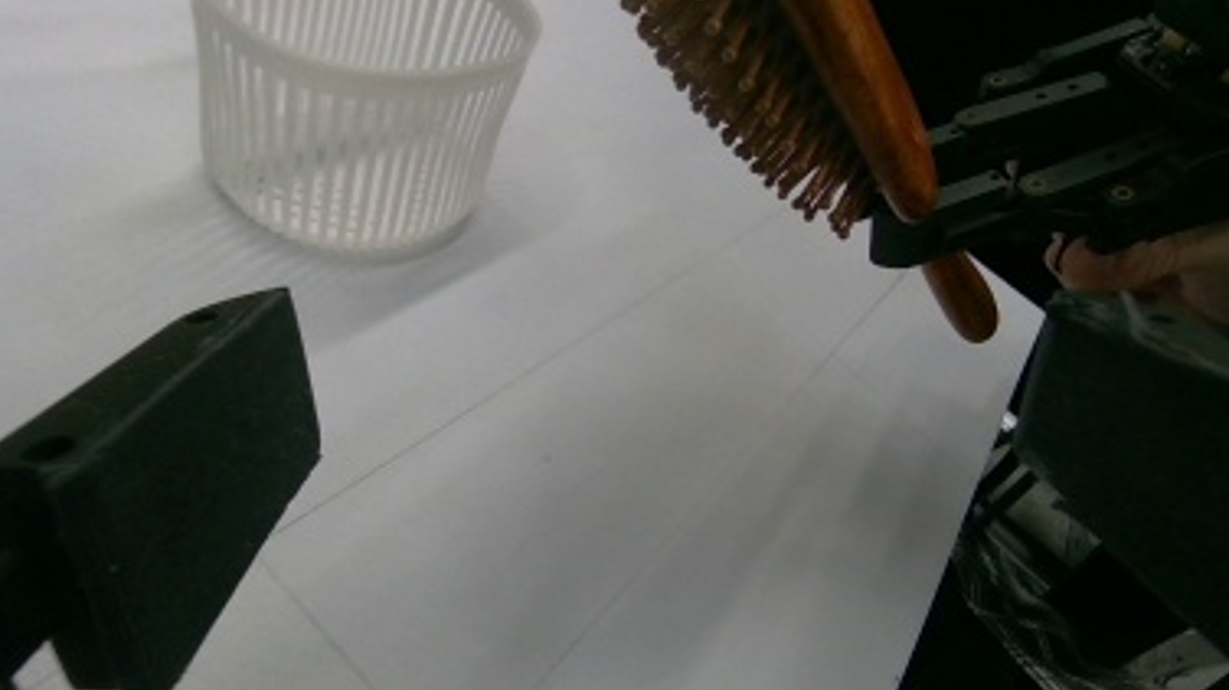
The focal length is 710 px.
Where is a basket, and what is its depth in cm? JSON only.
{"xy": [357, 76], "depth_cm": 23.7}
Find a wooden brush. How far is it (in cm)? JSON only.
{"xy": [835, 138], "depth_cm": 17.8}
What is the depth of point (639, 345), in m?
0.353
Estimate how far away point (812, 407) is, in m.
0.380
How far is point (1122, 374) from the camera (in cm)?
7.2
